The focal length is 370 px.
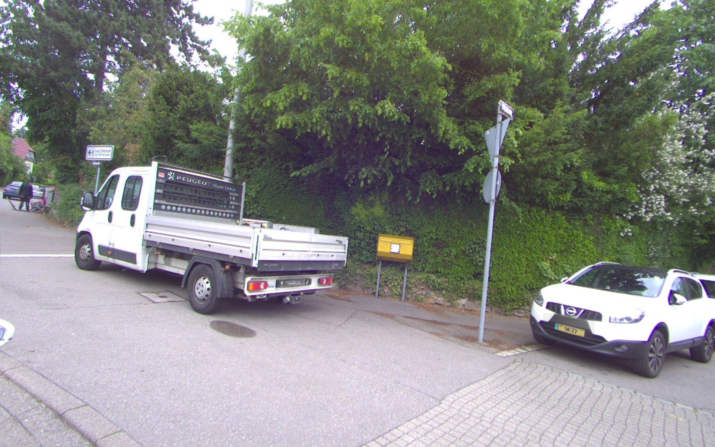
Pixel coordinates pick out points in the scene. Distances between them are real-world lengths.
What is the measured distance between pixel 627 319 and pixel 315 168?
606cm

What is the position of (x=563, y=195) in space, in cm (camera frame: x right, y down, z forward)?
(506, -92, 910)

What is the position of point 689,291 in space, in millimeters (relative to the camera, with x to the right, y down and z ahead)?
(5745, 962, 6398)

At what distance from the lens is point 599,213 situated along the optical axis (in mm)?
9352

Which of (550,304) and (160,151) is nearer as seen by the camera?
(550,304)

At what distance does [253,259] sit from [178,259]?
241 cm

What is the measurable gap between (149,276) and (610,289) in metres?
9.09

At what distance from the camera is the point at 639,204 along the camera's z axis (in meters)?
9.60

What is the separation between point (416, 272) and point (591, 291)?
382 cm

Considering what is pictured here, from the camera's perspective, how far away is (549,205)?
8.90 metres

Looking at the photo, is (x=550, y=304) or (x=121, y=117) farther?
(x=121, y=117)

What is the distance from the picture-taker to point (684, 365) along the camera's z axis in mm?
6448

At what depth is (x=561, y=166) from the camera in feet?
25.8

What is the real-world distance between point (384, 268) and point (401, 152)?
2789 mm

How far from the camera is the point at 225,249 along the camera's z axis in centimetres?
515

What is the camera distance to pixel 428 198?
9063 millimetres

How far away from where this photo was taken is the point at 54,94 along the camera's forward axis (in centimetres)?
1621

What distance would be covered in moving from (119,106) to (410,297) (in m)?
12.9

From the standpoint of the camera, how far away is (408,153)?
7.98 m

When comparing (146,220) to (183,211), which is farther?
(183,211)

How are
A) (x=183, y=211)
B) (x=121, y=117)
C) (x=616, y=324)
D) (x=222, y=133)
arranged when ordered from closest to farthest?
(x=616, y=324)
(x=183, y=211)
(x=222, y=133)
(x=121, y=117)

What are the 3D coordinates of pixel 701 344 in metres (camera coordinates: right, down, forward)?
(6.09, 1.89, 6.54)

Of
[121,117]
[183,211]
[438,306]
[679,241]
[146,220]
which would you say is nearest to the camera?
[146,220]
